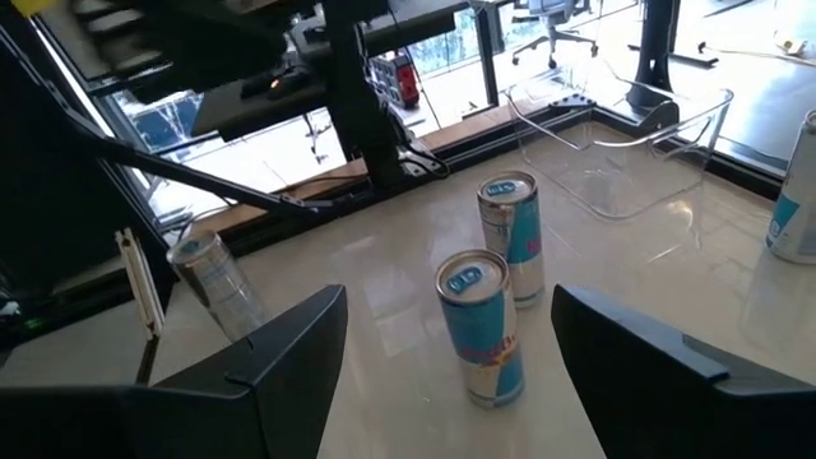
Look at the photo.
(1) If I tell you to grab whichever is farther right in the image, which do you take, the silver soda can @ (792, 231) or the blue can @ (474, 291)?
Solution: the silver soda can
(2) If the blue can @ (474, 291) rolls and bumps the silver soda can @ (792, 231), does the silver soda can @ (792, 231) get pushed right or left as the camera sees it?
Solution: right
